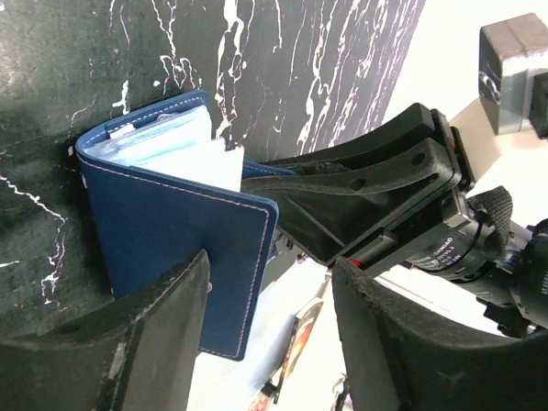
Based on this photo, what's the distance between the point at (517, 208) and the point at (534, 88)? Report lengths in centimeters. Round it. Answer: They're about 60 centimeters apart.
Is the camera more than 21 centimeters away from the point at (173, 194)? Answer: No
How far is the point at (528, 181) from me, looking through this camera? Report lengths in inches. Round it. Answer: It's about 25 inches away.
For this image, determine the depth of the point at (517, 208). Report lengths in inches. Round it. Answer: It's about 25 inches away.
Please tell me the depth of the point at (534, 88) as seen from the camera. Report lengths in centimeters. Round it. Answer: That's 15 centimeters.
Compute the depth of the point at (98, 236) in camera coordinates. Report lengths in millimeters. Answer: Depth: 161 millimeters.
